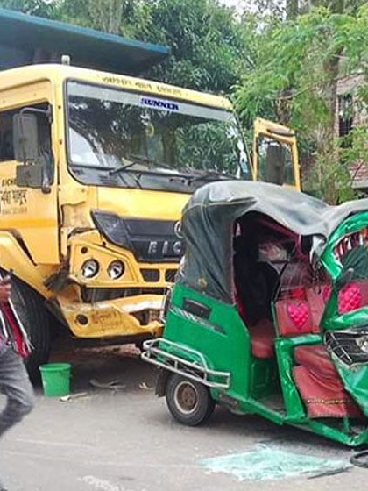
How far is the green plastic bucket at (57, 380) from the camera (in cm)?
664.5
